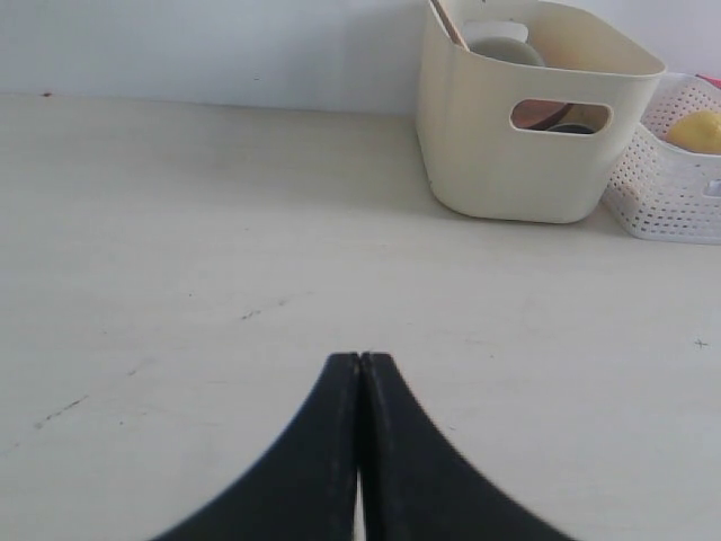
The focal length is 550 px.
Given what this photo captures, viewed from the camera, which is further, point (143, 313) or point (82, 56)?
point (82, 56)

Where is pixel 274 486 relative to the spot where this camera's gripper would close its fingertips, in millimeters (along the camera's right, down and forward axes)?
(-12, -2, -51)

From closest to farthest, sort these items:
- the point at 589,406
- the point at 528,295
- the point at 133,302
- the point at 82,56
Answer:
the point at 589,406 < the point at 133,302 < the point at 528,295 < the point at 82,56

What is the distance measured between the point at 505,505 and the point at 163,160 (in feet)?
1.723

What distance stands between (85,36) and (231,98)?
0.527ft

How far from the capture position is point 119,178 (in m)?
0.500

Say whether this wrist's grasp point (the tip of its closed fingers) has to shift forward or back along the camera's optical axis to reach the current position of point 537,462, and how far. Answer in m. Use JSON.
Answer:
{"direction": "forward", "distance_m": 0.185}

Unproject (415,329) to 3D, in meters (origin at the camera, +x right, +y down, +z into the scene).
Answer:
(0.039, 0.058, 0.380)

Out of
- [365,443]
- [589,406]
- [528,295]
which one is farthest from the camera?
[528,295]

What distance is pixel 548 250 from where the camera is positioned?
1.549 feet

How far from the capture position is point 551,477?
0.298m

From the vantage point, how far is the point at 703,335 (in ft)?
1.325

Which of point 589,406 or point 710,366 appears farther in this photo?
point 710,366

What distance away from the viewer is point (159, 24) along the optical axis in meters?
0.596

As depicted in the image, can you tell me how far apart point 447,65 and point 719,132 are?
0.946ft

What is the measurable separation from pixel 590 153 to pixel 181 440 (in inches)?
14.54

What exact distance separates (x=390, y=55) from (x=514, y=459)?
1.562ft

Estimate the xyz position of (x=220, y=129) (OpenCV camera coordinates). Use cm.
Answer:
(-15.0, -12.6, 60.2)

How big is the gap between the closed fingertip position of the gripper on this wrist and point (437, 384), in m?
0.234

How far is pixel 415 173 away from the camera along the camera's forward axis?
56.4 centimetres

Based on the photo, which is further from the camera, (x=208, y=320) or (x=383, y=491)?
(x=208, y=320)

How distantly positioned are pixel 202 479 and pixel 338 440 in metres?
0.230

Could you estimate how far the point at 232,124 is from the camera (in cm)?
61.5

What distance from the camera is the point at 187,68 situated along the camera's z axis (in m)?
0.626

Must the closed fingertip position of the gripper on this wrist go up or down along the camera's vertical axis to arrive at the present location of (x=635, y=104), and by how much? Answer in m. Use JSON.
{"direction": "up", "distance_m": 0.141}

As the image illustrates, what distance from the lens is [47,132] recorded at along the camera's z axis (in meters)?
0.557

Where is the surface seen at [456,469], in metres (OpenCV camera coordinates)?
(0.013, 0.030, 0.074)
